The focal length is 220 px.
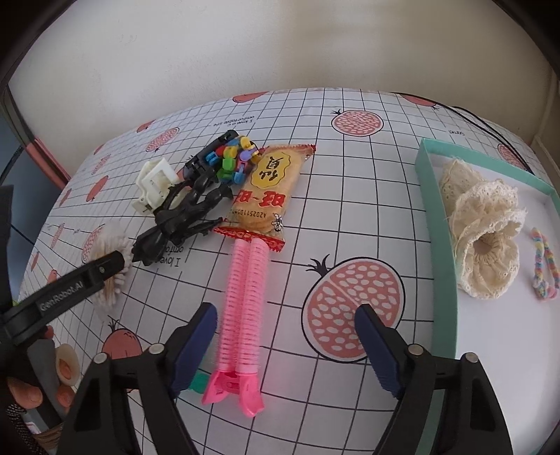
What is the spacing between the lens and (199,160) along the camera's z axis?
183 millimetres

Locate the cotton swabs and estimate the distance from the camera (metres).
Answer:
(109, 291), 0.151 metres

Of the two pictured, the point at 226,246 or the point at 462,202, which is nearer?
the point at 462,202

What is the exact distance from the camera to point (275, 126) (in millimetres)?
242

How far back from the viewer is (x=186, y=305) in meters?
0.148

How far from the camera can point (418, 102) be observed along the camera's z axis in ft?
0.768

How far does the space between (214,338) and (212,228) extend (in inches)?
3.41

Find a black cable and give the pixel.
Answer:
(480, 119)

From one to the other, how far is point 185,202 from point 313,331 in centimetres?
14.2

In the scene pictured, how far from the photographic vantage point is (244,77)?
345 millimetres

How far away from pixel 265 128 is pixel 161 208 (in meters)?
0.164

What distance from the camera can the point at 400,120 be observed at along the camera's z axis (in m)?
0.213

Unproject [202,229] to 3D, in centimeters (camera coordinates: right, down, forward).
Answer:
(-6.6, -1.4, 16.5)

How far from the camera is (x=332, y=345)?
0.118 m

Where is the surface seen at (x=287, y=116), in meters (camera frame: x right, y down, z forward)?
(0.004, -0.174, 0.250)

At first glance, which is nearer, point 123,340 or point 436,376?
point 436,376

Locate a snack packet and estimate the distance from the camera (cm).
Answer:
[270, 189], 15.2 cm

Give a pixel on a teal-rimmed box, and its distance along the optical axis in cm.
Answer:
[434, 224], 12.7 cm

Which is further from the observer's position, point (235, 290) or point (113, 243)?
point (113, 243)

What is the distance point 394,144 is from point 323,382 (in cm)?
22.9

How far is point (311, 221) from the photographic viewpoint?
0.162m

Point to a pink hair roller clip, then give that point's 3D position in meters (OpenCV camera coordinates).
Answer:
[243, 308], at (-0.022, 0.034, 0.114)

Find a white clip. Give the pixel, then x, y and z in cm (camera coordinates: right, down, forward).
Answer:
[154, 186], at (-12.1, -5.7, 16.9)
